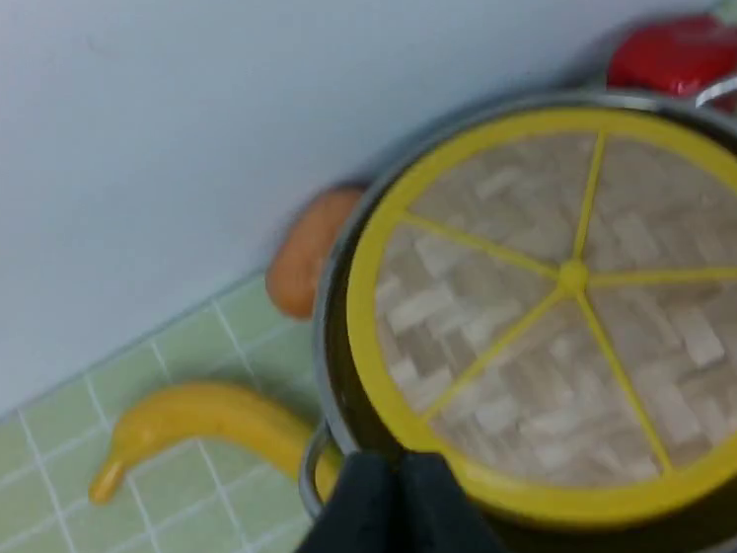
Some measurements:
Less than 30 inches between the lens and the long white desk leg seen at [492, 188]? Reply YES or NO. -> No long white desk leg in view.
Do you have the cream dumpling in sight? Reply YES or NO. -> NO.
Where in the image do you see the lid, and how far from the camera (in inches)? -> [579, 297], 16 inches
